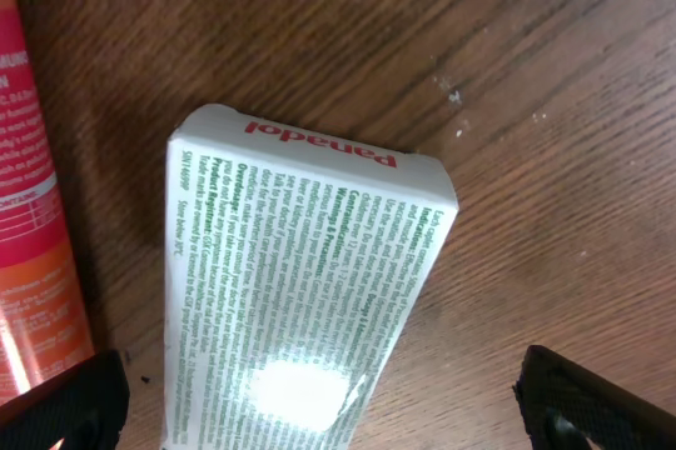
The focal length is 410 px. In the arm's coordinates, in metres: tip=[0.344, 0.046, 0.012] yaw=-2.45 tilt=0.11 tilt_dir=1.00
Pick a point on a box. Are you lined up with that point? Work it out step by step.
Box: pixel (299, 326)
Spot straight below the gripper: (323, 369)
Error right in the image ~ -0.004 m
Error up in the image ~ 0.017 m
Image right, in the arm's axes = (cos(yaw), sin(yaw)) = (cos(-2.45), sin(-2.45)) = (-0.770, -0.638)
Image up, in the arm's axes = (-sin(yaw), cos(yaw)) = (0.638, -0.770)
Move = error right * image right + error up * image up = -0.004 * (-0.770, -0.638) + 0.017 * (0.638, -0.770) = (0.014, -0.011) m
Target = tip + move = (0.344, 0.046) + (0.014, -0.011) = (0.358, 0.035) m
Distance to move = sqrt(0.014**2 + (-0.011)**2) = 0.018 m
Lined up (within 0.02 m)? 0.018 < 0.02, so yes
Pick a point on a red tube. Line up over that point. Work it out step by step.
Red tube: pixel (0, 214)
Spot straight below the gripper: (323, 369)
Error right in the image ~ -0.063 m
Error up in the image ~ 0.039 m
Image right, in the arm's axes = (cos(yaw), sin(yaw)) = (cos(-2.45), sin(-2.45)) = (-0.770, -0.638)
Image up, in the arm's axes = (-sin(yaw), cos(yaw)) = (0.638, -0.770)
Move = error right * image right + error up * image up = -0.063 * (-0.770, -0.638) + 0.039 * (0.638, -0.770) = (0.073, 0.010) m
Target = tip + move = (0.344, 0.046) + (0.073, 0.010) = (0.417, 0.056) m
Distance to move = sqrt(0.073**2 + 0.010**2) = 0.074 m
Already lined up (within 0.02 m)? 0.074 >= 0.02, so no
